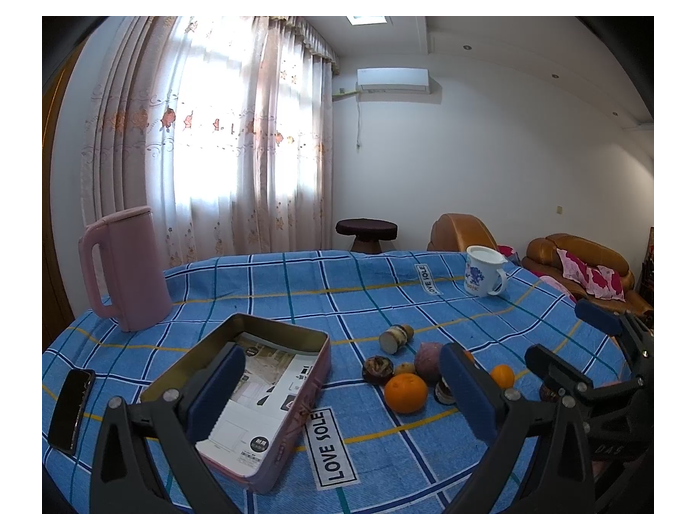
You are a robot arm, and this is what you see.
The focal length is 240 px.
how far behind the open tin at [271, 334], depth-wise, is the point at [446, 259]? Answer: About 0.25 m
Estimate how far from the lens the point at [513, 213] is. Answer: About 2.06 m
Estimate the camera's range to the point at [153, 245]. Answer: About 0.33 m
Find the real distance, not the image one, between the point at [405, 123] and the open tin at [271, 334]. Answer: About 2.65 m
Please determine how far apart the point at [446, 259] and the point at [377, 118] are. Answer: About 2.39 m
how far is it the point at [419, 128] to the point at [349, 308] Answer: About 2.51 m
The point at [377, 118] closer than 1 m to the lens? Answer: No
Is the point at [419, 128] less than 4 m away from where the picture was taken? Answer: Yes
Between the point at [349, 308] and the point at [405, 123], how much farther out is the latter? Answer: About 1.68 m
